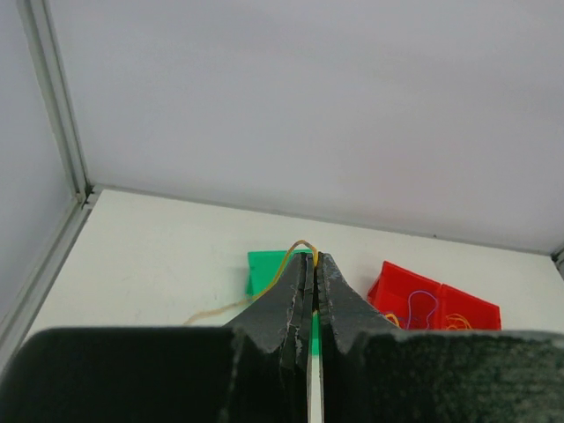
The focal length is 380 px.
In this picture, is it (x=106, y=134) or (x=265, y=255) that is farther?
(x=106, y=134)

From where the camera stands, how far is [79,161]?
0.79 m

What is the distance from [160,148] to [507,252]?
2.776 feet

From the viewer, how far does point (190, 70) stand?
25.95 inches

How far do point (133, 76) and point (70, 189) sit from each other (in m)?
0.29

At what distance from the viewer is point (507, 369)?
2.9cm

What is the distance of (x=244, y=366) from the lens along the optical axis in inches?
1.33

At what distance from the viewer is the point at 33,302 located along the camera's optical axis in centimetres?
64.6

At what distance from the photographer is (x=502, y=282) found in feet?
2.75

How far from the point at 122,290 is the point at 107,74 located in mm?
365

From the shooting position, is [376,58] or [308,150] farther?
[308,150]

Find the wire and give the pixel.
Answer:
(275, 279)

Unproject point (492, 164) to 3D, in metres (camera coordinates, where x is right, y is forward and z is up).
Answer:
(0.443, 0.765, 0.100)

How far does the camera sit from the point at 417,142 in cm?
73.7

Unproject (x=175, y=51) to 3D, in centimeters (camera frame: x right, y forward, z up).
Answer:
(-17.0, 63.8, 25.8)

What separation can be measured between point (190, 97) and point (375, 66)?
32.6cm

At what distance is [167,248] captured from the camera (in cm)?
75.3

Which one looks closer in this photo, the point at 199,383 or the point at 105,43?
the point at 199,383
